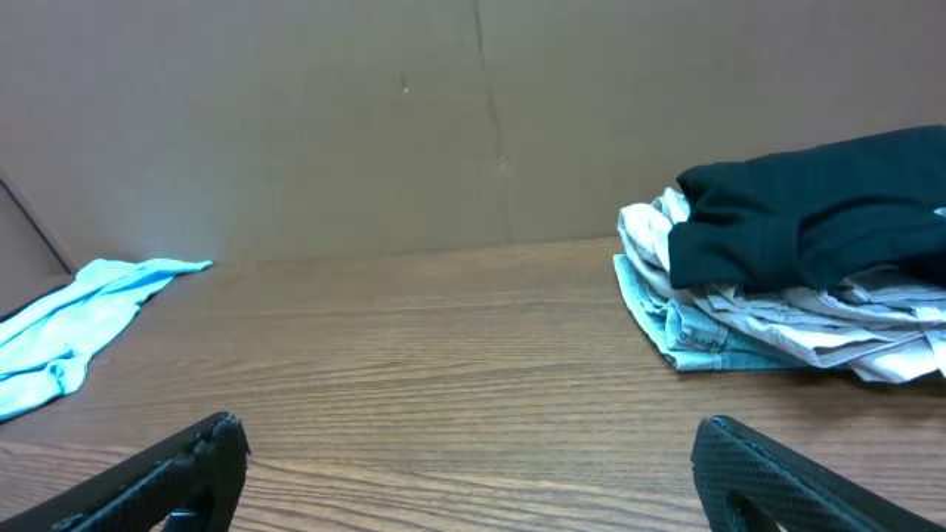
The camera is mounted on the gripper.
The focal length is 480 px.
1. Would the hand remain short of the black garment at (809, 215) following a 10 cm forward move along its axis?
Yep
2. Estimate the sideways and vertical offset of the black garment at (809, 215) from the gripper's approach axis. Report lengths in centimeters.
It's 21.3 cm right and 2.5 cm down in the gripper's frame.
